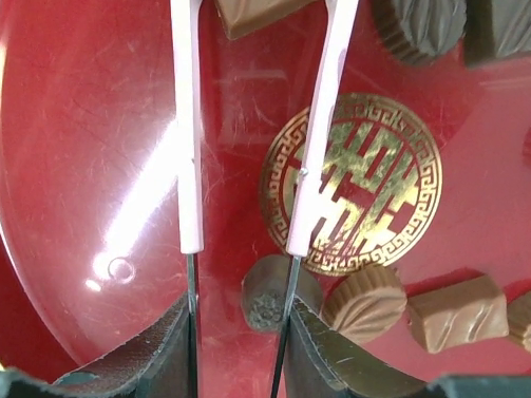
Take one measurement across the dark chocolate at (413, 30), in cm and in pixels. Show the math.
Physical span ≈ 2.5 cm
Opposite edges: (378, 30), (462, 30)
Apparent span = 462 - 378 = 84 px
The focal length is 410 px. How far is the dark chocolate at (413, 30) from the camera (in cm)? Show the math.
Depth = focal length × physical span / apparent span = 410 × 2.5 / 84 = 12.2 cm
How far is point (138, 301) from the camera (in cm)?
17.5
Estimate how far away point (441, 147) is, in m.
0.152
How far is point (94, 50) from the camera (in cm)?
14.2
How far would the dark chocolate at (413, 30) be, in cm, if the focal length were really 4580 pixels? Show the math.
Depth = focal length × physical span / apparent span = 4580 × 2.5 / 84 = 136.3 cm
